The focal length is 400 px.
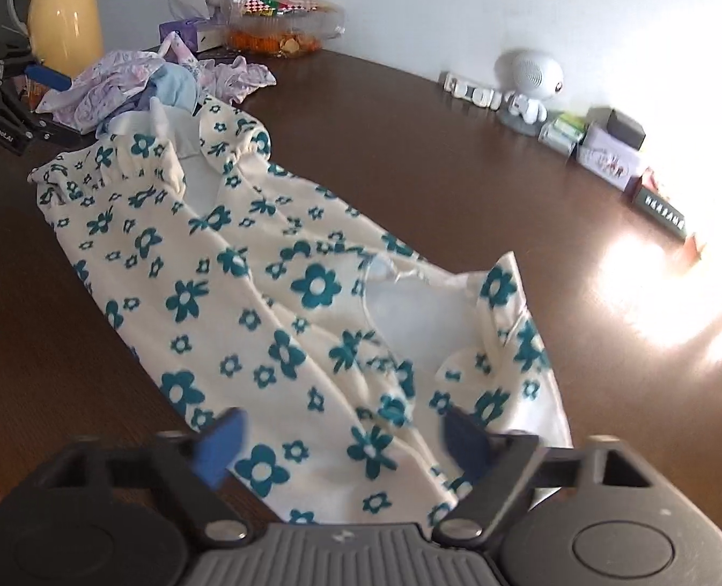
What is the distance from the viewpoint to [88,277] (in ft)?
0.872

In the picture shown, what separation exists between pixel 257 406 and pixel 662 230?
58.2cm

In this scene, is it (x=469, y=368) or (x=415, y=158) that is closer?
(x=469, y=368)

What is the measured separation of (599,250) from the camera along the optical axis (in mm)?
395

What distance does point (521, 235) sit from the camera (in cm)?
38.4

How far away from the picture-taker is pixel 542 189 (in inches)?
17.86

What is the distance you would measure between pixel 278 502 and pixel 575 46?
71.8cm

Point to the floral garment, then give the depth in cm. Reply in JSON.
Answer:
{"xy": [258, 297], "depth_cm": 24.6}

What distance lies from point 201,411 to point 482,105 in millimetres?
628

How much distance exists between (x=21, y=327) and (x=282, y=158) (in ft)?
1.033

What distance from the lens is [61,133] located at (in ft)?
1.435

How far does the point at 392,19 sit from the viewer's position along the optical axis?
61.8 centimetres

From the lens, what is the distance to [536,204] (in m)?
0.428

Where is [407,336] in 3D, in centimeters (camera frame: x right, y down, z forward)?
(3.2, 2.9, 26.8)

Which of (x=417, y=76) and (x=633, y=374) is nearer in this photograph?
(x=633, y=374)

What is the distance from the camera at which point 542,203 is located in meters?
0.432

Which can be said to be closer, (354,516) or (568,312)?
(354,516)

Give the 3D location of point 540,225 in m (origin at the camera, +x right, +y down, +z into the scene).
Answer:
(0.195, -0.076, 0.401)
